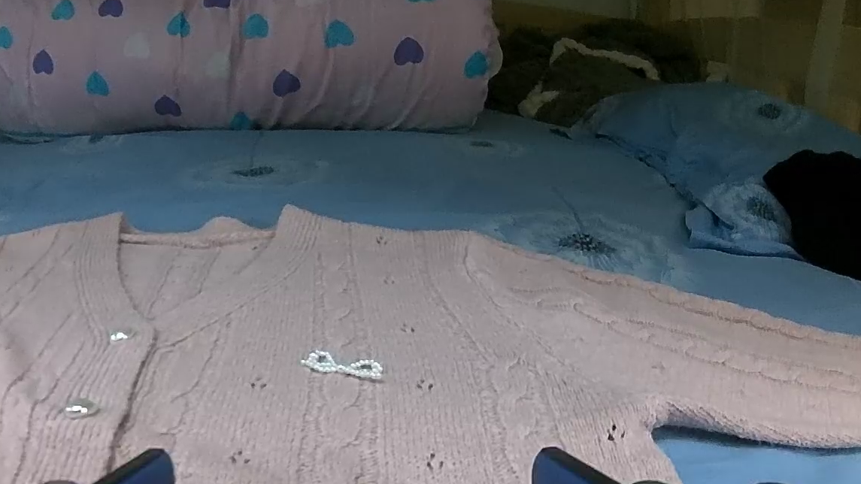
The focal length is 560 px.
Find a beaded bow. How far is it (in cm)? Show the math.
Pixel: (356, 369)
Edge pixels: (303, 358), (382, 373)
Span in the image = √((382 - 303)² + (373 - 358)²) = 80 px
Physical span ≈ 3.8 cm
Distance from the camera = focal length · physical span / span in the image = 560 · 3.8 / 80 = 26.6 cm
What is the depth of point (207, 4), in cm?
72.1
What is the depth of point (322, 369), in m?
0.26
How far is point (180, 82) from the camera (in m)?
0.75
